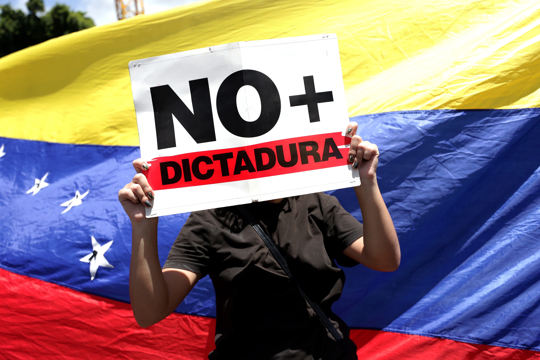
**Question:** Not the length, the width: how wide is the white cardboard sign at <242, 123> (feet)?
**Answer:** 1.8 ft

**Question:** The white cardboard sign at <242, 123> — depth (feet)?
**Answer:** 4.0 ft

